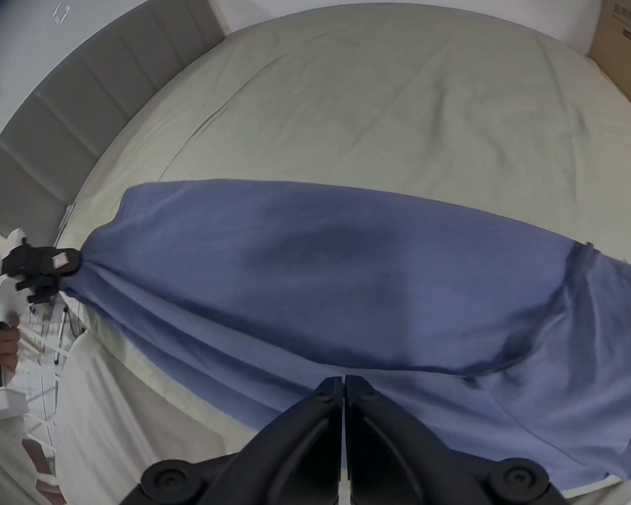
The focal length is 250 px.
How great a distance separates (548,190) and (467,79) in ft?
0.654

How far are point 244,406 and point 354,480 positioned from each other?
111mm

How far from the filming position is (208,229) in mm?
221

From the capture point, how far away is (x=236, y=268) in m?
0.196

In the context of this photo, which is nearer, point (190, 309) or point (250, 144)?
point (190, 309)

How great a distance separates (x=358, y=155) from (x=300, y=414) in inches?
8.09

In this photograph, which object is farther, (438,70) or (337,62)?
(337,62)

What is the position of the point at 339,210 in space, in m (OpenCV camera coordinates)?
(0.018, -0.033, 0.190)

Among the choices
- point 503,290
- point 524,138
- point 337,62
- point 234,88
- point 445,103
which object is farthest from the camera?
point 234,88

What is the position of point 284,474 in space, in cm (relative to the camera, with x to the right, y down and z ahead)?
(-1.0, 5.5, 4.5)

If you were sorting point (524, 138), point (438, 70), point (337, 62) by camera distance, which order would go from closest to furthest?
point (524, 138) → point (438, 70) → point (337, 62)

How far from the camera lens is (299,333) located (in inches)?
6.40

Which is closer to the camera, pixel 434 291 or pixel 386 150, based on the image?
pixel 434 291

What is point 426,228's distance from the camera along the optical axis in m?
0.166

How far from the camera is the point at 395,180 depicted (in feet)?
0.623

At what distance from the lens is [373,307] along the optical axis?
0.510 ft

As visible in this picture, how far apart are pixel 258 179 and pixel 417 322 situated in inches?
7.43

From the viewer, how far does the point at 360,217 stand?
0.183 meters

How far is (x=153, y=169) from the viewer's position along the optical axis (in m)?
0.320

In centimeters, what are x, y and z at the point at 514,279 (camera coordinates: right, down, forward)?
(13.6, 1.5, 13.1)

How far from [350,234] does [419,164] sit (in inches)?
3.52

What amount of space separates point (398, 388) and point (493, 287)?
9.3cm

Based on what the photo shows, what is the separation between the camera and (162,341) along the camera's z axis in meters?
0.188
